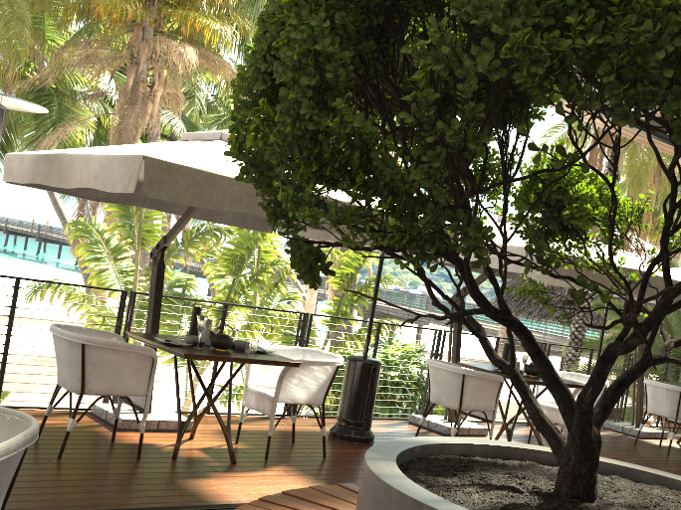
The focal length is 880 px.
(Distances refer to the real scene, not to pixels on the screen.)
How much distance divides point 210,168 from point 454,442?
7.59 feet

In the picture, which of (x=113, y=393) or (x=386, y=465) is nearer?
(x=386, y=465)

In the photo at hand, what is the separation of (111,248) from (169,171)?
9.15m

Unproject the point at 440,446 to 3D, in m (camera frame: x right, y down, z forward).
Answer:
(0.39, 0.75, 3.39)

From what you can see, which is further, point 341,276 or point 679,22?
point 341,276

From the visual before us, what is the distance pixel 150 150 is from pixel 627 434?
7787mm

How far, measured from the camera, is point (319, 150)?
205cm

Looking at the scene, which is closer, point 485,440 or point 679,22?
point 679,22

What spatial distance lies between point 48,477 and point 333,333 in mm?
11139

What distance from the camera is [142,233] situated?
44.2ft

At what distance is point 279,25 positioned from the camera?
220cm

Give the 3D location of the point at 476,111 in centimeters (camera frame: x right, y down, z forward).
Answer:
(27, -28, 174)

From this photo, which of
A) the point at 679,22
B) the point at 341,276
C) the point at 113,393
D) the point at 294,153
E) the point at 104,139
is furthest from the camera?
the point at 104,139

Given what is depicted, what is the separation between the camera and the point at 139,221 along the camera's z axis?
13.4 m

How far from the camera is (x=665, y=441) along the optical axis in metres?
10.7

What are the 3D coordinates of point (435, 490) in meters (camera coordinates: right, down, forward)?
(0.30, 0.75, 2.77)

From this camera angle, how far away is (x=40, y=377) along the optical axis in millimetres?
20074

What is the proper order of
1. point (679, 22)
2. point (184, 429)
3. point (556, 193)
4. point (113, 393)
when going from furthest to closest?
1. point (184, 429)
2. point (113, 393)
3. point (556, 193)
4. point (679, 22)

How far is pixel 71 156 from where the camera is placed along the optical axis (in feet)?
18.3

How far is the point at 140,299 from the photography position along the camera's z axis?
1333cm

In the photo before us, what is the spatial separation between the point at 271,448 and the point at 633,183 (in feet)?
34.3

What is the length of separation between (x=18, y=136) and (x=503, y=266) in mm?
29742

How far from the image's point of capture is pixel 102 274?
13.3 meters
